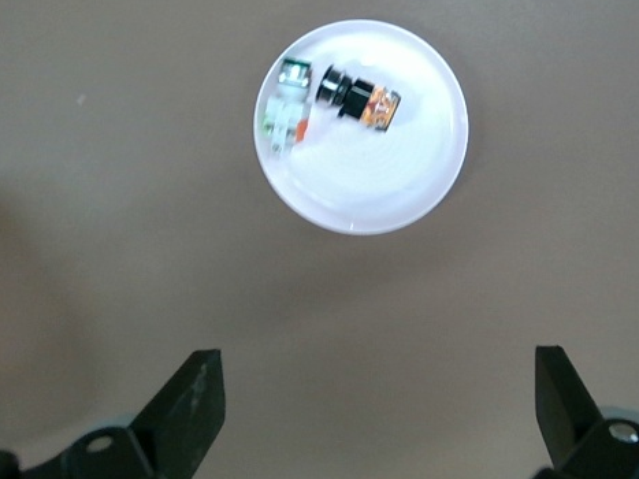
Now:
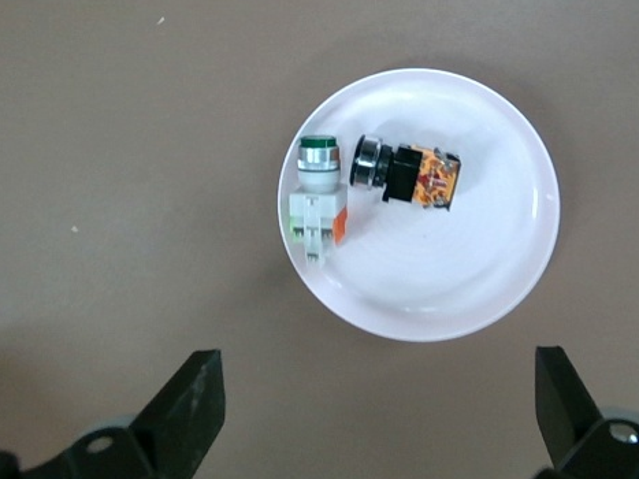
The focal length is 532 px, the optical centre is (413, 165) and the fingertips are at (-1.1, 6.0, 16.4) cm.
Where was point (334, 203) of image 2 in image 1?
[301, 110]
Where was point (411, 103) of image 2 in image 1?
[371, 49]
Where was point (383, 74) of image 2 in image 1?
[355, 22]
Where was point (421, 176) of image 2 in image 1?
[370, 102]
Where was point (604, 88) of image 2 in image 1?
[514, 66]
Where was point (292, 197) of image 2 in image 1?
[269, 100]
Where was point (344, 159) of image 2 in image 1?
[313, 81]
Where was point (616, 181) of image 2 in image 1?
[512, 136]
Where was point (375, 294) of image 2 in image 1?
[319, 191]
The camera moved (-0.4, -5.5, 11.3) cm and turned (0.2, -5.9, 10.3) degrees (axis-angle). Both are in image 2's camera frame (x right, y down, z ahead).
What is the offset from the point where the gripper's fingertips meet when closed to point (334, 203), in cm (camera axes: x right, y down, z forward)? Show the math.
In image 1: (301, 110)
Lens distortion: small
Without the rotation = (301, 110) rotated by (-0.2, 5.9, -10.3) degrees = (349, 128)
Parallax in y = 128 − 203 = -75 px
Pixels from centre = 128 − 165 = -37 px
Depth = (focal length × move down − pixels from centre × move ahead) / parallax = (532 × (-5.5) − (-37) × 11.3) / (-75) = (-2926 − (-418.1)) / (-75) = -2507.9 / (-75) = 33.4 cm
Right of the camera = (x − centre x) × depth / focal length = (334 − 413) × 33.4 / 532 = -5.0 cm
Down from the camera = (y − centre y) × depth / focal length = (203 − 165) × 33.4 / 532 = 2.4 cm
Offset = (right, down, depth) − fingertips = (-5.0, 2.4, 33.4) − (-1.1, 6.0, 16.4) = (-3.9, -3.6, 17.0) cm
Would closing now pinch that exact spot? no
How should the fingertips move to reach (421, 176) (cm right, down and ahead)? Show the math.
In image 1: (370, 102)
Lens distortion: small
Without the rotation = (370, 102) rotated by (-0.2, 5.9, -10.3) degrees = (414, 108)
Parallax in y = 108 − 176 = -68 px
Pixels from centre = 108 − 165 = -57 px
Depth = (focal length × move down − pixels from centre × move ahead) / parallax = (532 × (-5.5) − (-57) × 11.3) / (-68) = (-2926 − (-644.1)) / (-68) = -2281.9 / (-68) = 33.6 cm
Right of the camera = (x − centre x) × depth / focal length = (421 − 413) × 33.6 / 532 = 0.5 cm
Down from the camera = (y − centre y) × depth / focal length = (176 − 165) × 33.6 / 532 = 0.7 cm
Offset = (right, down, depth) − fingertips = (0.5, 0.7, 33.6) − (-1.1, 6.0, 16.4) = (1.6, -5.3, 17.2) cm
Would closing now pinch that exact spot? no
